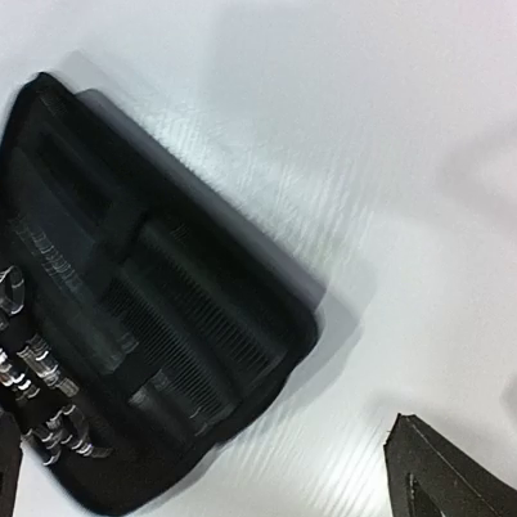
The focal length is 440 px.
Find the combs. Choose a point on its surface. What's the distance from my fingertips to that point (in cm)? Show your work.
Where the fingertips would meet: at (206, 445), depth ~ 9.4 cm
Combs: at (192, 345), depth ~ 20.4 cm
Forward = object depth - fingertip depth = 20.4 - 9.4 = 11.0 cm
Right of the fingertips ~ -0.6 cm
Down from the fingertips ~ 0.7 cm
Straight-line distance = sqrt(forward**2 + right**2 + down**2) = sqrt(11.0**2 + (-0.6)**2 + 0.7**2) = 11.0 cm
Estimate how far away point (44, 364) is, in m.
0.251
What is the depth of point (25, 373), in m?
0.256
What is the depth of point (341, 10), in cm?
20.0
